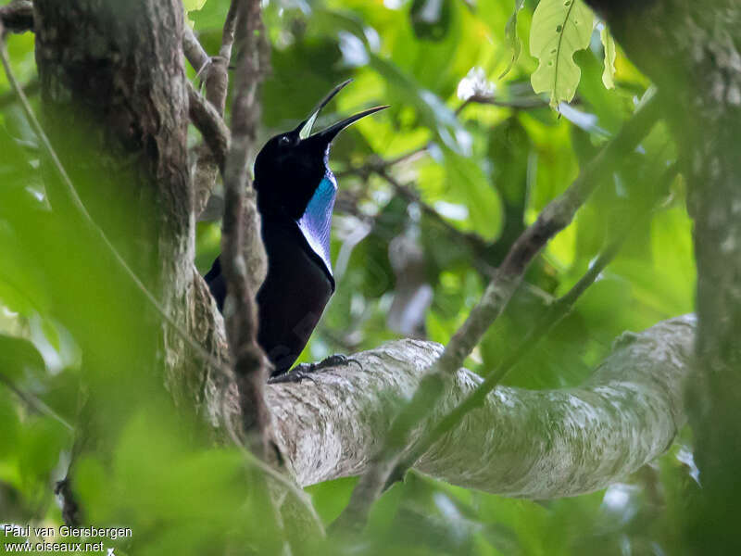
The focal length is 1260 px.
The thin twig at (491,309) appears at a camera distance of 66.2cm.
